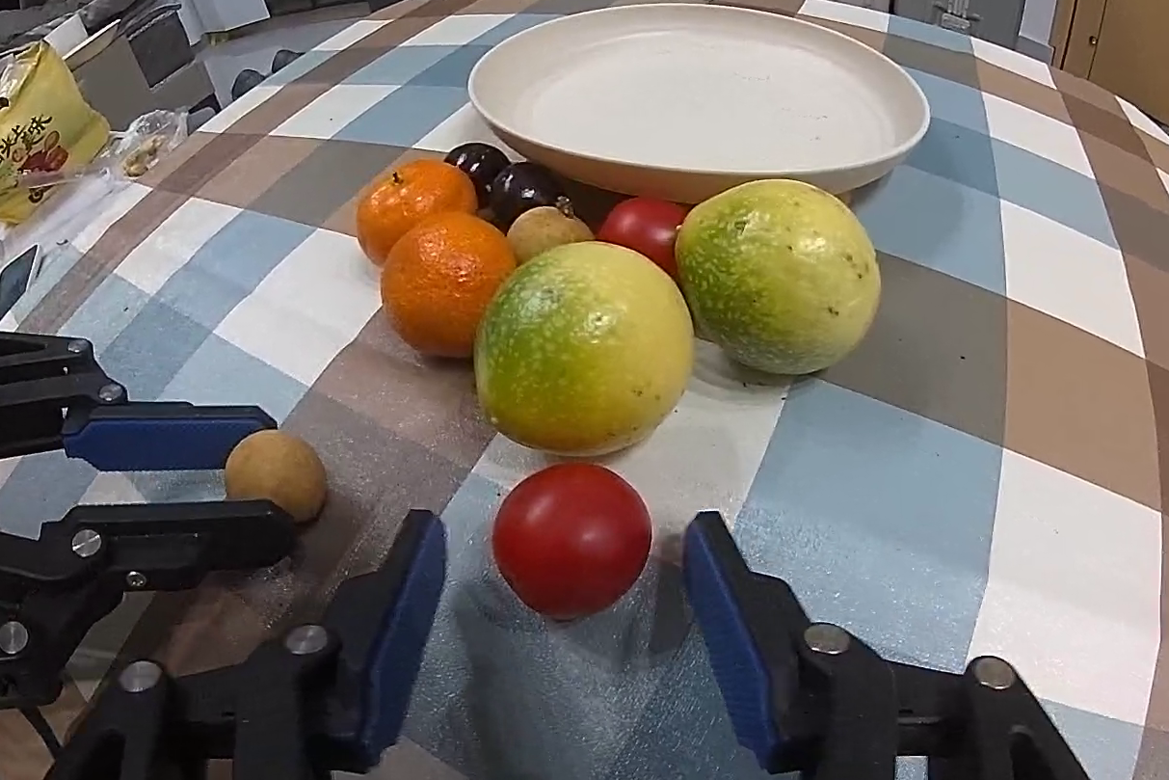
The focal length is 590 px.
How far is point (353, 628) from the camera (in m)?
0.081
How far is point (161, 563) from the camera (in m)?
0.110
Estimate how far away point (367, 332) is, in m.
0.207
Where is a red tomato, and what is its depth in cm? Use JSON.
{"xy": [571, 538], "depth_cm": 12.3}
